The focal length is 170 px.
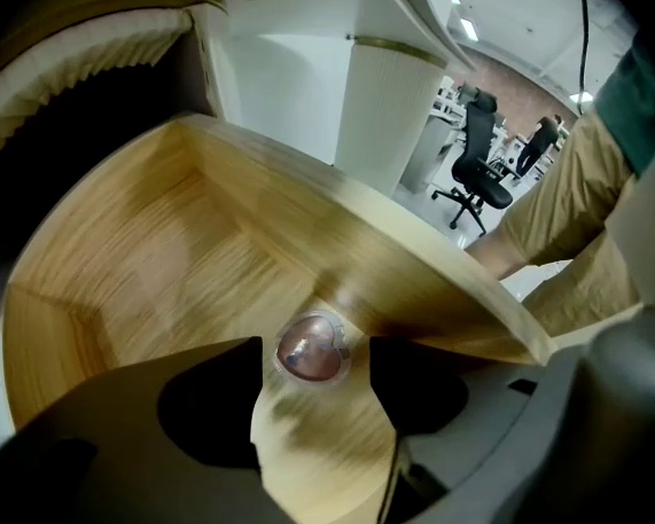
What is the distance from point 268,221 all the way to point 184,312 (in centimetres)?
10.3

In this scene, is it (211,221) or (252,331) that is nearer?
(252,331)

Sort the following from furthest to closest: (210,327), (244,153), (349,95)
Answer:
(349,95), (210,327), (244,153)

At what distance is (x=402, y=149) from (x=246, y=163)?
61.0 centimetres

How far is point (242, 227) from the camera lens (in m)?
0.14

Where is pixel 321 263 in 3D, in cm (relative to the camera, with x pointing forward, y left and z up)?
(8.9, 0.3, -0.1)

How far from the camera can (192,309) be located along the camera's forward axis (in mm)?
112

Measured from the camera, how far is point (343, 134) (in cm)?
51.1

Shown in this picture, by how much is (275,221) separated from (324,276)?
4.1 centimetres

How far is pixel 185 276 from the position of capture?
120mm

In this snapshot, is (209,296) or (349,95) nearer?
(209,296)

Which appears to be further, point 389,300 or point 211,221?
point 211,221

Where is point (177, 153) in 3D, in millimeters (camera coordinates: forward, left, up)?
(93, 117, 85)

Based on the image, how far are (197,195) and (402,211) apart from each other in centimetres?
17.4

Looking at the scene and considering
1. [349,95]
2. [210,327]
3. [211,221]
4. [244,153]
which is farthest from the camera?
[349,95]

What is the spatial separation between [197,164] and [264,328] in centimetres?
14.0

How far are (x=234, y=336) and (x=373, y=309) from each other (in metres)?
0.10

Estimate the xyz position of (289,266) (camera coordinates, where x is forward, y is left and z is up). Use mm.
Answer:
(127, 28, -4)

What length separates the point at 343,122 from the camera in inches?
18.79

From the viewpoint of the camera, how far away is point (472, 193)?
1.13 metres

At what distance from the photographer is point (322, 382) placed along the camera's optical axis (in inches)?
4.13

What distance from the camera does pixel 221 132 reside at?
0.07 meters

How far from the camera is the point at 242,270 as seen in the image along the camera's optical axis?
132 mm
